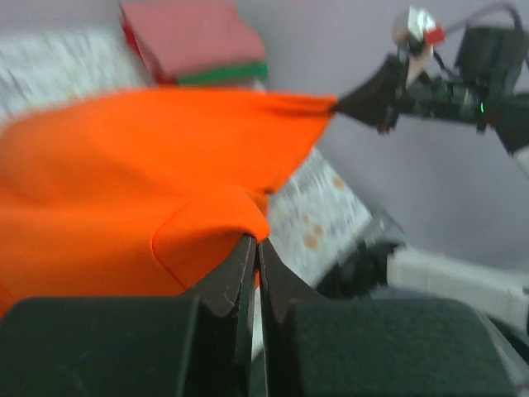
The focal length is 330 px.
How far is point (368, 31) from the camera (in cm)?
69.3
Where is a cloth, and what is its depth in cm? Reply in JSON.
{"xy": [180, 37], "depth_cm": 66.5}
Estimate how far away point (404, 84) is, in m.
0.418
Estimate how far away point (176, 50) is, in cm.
64.2
